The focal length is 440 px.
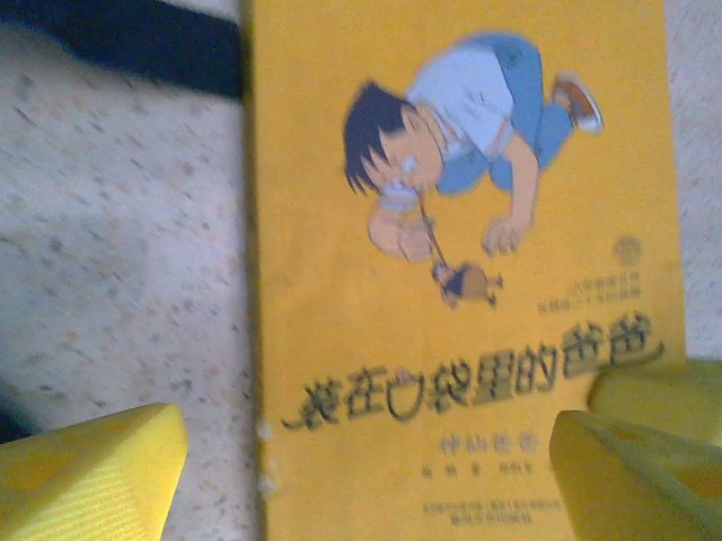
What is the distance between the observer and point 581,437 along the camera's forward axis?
0.08 meters

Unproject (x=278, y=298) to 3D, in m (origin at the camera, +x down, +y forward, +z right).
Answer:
(0.009, 0.144, -0.027)

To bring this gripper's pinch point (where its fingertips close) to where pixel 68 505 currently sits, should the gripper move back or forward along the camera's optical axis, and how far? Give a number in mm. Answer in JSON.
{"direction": "back", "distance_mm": 34}

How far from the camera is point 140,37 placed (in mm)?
122

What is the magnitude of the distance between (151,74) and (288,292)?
76 millimetres

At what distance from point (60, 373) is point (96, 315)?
0.058 ft

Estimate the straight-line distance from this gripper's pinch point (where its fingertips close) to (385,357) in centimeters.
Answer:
6.2

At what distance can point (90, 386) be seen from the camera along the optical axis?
0.396 ft

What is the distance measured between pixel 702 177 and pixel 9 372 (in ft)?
1.31

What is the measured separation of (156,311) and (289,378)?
47 mm

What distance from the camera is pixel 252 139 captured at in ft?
0.46

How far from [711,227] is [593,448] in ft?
1.10

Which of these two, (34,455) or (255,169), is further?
(255,169)

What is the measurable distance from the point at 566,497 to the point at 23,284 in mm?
137

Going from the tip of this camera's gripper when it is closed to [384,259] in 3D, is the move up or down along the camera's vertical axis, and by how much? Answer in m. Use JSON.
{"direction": "up", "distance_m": 0.038}

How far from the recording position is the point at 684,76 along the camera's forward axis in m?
0.29

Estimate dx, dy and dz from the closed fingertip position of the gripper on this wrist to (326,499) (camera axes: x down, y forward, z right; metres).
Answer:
(0.044, 0.056, -0.013)

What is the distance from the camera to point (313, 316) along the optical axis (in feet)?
0.48

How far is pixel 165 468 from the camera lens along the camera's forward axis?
86mm

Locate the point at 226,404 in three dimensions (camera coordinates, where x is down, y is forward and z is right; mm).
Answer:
(43, 141, -43)

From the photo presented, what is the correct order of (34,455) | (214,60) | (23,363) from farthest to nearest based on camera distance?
(214,60), (23,363), (34,455)

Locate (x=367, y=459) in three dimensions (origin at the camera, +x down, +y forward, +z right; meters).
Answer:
(0.066, 0.152, 0.002)

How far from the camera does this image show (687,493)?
60 millimetres

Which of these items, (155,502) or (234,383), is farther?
(234,383)

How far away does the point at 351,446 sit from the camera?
0.496ft

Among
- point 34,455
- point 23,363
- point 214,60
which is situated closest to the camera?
point 34,455
